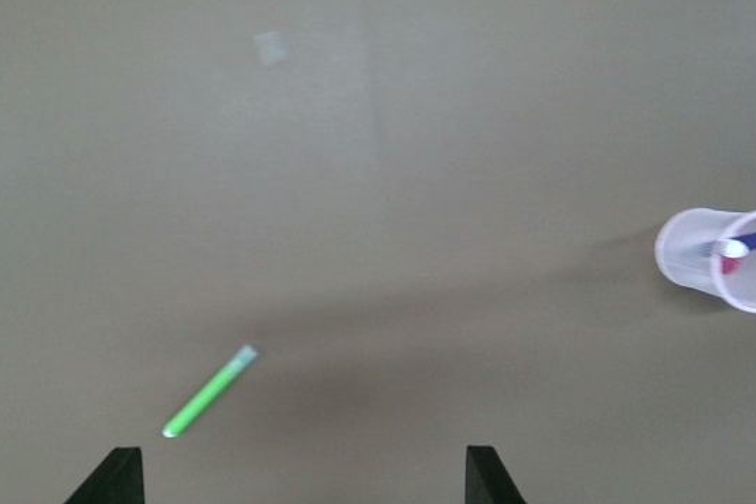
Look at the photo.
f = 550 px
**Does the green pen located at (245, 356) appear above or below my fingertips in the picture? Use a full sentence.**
The green pen located at (245, 356) appears above the fingertips in the picture.

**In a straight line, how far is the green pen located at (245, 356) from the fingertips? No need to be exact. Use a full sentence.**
The separation between the fingertips and the green pen measures 43 centimetres.

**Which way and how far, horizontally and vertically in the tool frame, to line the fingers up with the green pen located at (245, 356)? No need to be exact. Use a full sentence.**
The alignment correction needed for the green pen located at (245, 356) in gripper coordinates is 9 centimetres left and 8 centimetres down.

